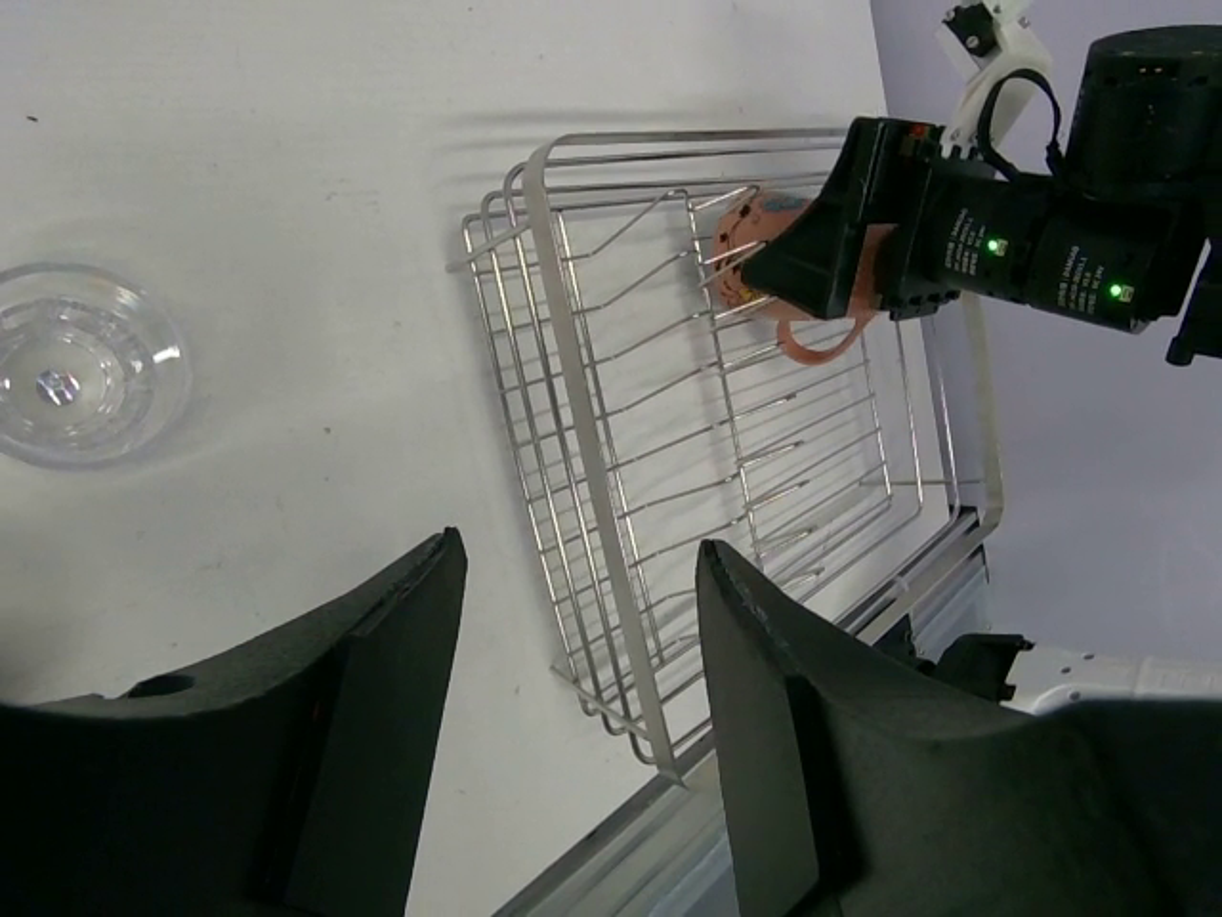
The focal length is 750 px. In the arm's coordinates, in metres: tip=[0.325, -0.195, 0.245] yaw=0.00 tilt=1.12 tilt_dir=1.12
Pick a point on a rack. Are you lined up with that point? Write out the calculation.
Rack: pixel (663, 428)
Where the gripper would land if lowered straight down: (238, 526)
Error right in the picture ≈ 0.259 m
Error up in the picture ≈ 0.062 m
Picture right, in the arm's axes = (cos(yaw), sin(yaw)) = (cos(0.00), sin(0.00)) = (1.000, 0.000)
Picture up, in the arm's axes = (-sin(yaw), cos(yaw)) = (0.000, 1.000)
Move = error right × picture right + error up × picture up = 0.259 × (1.000, 0.000) + 0.062 × (0.000, 1.000) = (0.259, 0.062) m
Target = tip + move = (0.325, -0.195) + (0.259, 0.062) = (0.584, -0.133) m
Distance to move = √(0.259² + 0.062²) = 0.266 m
Lined up (within 0.02 m)? 0.266 ≥ 0.02, so no
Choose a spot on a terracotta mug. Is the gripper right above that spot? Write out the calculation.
Terracotta mug: pixel (766, 214)
Where the gripper would land if lowered straight down: (238, 526)
Error right in the picture ≈ 0.269 m
Error up in the picture ≈ 0.188 m
Picture right, in the arm's axes = (cos(yaw), sin(yaw)) = (cos(0.00), sin(0.00)) = (1.000, 0.000)
Picture up, in the arm's axes = (-sin(yaw), cos(yaw)) = (0.000, 1.000)
Move = error right × picture right + error up × picture up = 0.269 × (1.000, 0.000) + 0.188 × (0.000, 1.000) = (0.269, 0.188) m
Target = tip + move = (0.325, -0.195) + (0.269, 0.188) = (0.594, -0.007) m
Distance to move = √(0.269² + 0.188²) = 0.328 m
Lined up (within 0.02 m)? 0.328 ≥ 0.02, so no
